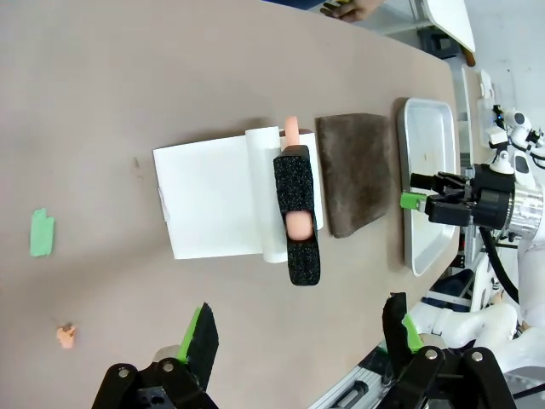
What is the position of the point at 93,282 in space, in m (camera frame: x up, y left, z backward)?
(-0.063, 0.154, -0.228)

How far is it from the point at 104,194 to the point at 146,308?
112 millimetres

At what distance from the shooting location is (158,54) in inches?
9.67

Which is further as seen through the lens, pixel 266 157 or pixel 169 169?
pixel 169 169

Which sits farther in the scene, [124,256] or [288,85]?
[288,85]

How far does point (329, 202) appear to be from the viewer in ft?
1.344

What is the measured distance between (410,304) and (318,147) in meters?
0.474

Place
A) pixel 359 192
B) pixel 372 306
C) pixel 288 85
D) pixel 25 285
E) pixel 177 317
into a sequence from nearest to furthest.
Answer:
pixel 25 285 < pixel 177 317 < pixel 288 85 < pixel 359 192 < pixel 372 306

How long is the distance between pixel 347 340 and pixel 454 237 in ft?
1.790

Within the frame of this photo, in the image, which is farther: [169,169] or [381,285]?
[381,285]

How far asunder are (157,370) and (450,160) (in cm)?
80.2

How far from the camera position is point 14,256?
0.181 metres

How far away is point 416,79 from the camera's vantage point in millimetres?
579

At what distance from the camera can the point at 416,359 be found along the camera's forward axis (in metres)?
0.083

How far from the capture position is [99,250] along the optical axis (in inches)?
9.08

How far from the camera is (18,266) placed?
0.183 metres

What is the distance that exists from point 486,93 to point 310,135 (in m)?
2.102

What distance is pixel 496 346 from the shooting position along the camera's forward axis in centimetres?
60.3

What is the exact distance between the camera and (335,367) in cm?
47.3

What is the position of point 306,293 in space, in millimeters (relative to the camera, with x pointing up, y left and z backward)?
(-114, -45, -403)

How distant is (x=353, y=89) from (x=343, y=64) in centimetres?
4.2

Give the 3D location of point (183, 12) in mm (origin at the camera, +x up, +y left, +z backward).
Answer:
(194, 89, -253)

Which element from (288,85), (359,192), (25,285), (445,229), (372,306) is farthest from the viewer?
(445,229)
